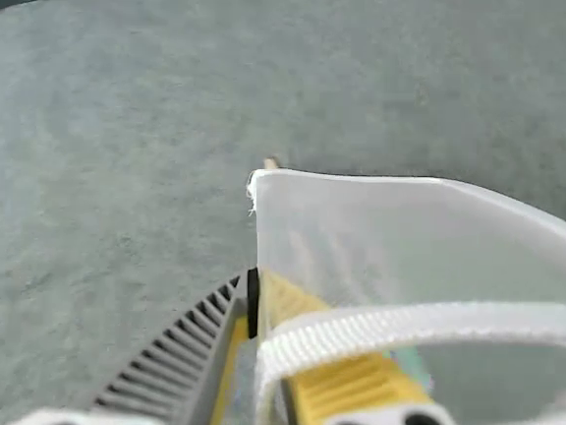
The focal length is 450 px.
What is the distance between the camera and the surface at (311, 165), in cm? Approximately 39.8 cm
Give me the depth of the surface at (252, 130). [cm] Approximately 41.4 cm
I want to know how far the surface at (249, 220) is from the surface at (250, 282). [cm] Approximately 24.9 cm
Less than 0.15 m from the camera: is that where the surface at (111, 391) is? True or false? True
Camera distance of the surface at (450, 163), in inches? Approximately 15.6 in
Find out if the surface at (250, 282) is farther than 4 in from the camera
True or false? True
